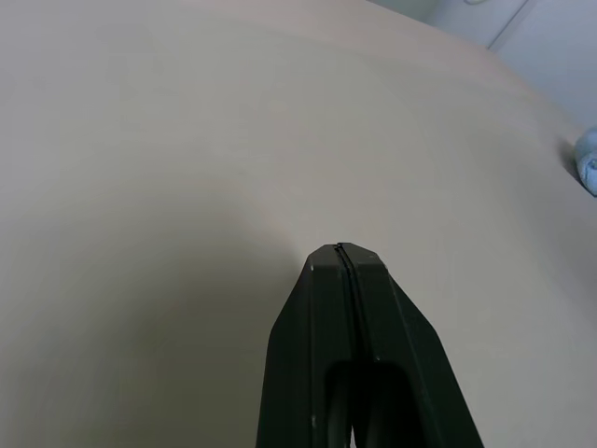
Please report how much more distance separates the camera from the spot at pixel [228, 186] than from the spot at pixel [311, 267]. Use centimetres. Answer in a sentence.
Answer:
The range offset of the spot at pixel [228, 186] beyond the spot at pixel [311, 267] is 6.2 cm.
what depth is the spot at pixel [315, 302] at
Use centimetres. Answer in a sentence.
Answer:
By my estimate, the spot at pixel [315, 302] is 6.6 cm from the camera.
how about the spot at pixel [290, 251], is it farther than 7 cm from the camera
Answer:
yes
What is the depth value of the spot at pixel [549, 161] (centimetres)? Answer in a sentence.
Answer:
The depth of the spot at pixel [549, 161] is 38.3 cm.
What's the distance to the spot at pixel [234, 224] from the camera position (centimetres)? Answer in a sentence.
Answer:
In this image, the depth of the spot at pixel [234, 224] is roughly 12.6 cm.
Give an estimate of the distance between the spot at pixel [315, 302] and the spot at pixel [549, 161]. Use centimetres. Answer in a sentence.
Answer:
From the spot at pixel [315, 302] to the spot at pixel [549, 161] it is 41.9 cm.
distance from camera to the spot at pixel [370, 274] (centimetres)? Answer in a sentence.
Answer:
The spot at pixel [370, 274] sits 7.2 cm from the camera.
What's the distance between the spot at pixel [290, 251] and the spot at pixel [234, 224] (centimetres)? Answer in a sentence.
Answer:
The real-world distance between the spot at pixel [290, 251] and the spot at pixel [234, 224] is approximately 2.1 cm.
